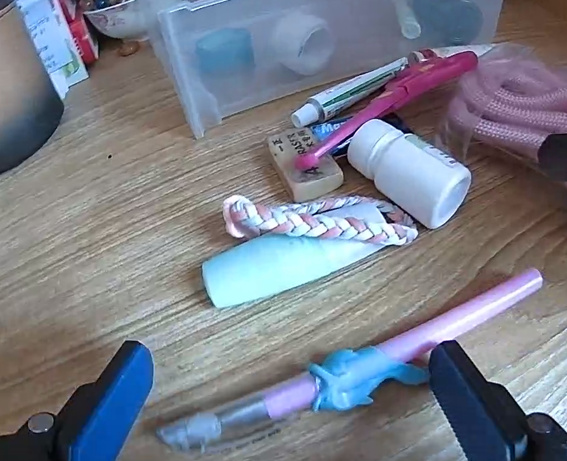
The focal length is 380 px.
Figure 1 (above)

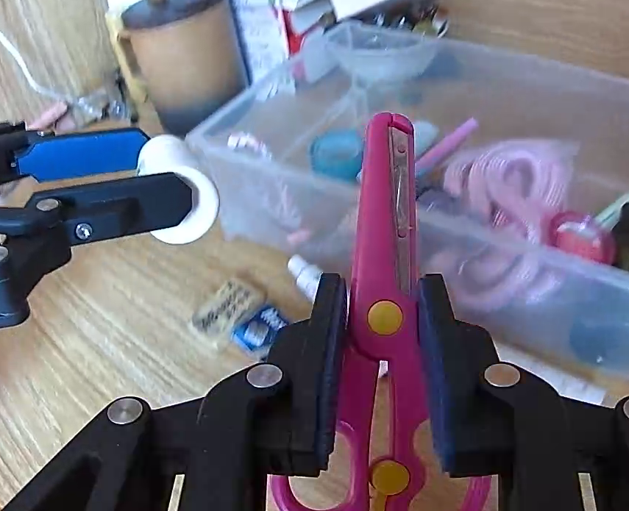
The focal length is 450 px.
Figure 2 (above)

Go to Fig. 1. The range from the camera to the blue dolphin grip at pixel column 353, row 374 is 10.5 cm.
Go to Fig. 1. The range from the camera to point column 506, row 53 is 17.3 cm.
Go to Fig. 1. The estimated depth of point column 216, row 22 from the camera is 15.7 cm.
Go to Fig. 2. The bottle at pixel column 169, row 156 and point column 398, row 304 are 8.8 cm apart.
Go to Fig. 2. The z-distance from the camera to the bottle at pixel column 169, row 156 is 14.5 cm.
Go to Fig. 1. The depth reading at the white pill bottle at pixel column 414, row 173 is 13.6 cm.
